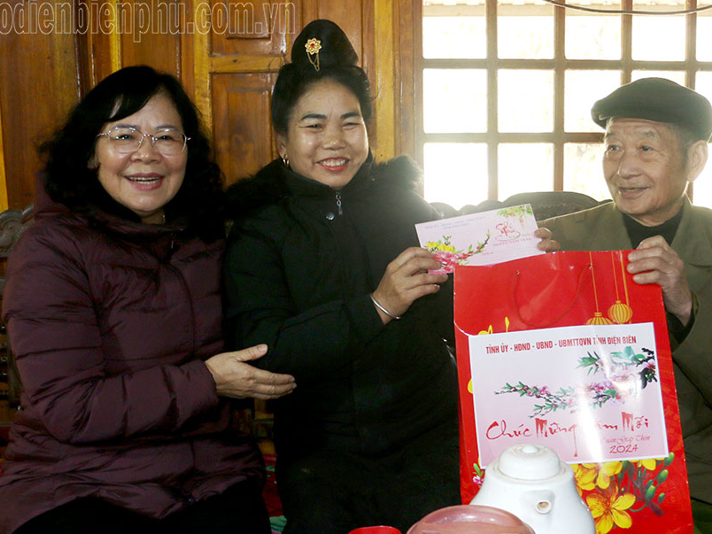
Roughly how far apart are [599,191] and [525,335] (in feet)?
5.74

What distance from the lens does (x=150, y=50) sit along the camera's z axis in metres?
2.45

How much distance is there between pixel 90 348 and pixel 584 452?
1031mm

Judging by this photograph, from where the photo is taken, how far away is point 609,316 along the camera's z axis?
47.6 inches

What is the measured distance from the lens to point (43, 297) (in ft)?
4.68

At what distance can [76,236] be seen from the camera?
1504 mm

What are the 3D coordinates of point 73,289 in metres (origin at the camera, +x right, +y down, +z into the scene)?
(-0.61, 0.05, 1.45)

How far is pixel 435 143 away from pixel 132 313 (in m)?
1.45

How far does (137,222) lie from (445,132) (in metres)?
1.36

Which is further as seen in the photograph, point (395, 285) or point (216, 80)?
point (216, 80)

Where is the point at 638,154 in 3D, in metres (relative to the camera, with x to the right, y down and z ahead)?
(0.68, -0.27, 1.56)

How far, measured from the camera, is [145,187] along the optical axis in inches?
63.1

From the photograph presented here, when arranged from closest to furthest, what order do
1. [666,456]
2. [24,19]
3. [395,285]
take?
1. [666,456]
2. [395,285]
3. [24,19]

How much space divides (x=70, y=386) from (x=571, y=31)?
223 cm

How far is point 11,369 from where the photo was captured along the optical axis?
197 cm

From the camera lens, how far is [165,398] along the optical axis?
1400 millimetres

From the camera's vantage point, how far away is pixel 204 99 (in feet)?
8.03

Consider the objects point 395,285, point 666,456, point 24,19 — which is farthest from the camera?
point 24,19

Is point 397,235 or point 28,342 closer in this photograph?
point 28,342

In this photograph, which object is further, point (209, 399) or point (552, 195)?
point (552, 195)

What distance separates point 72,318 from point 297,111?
0.71 meters

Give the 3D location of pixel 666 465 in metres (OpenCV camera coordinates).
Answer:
(0.56, 0.36, 1.15)

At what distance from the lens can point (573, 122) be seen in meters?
2.60
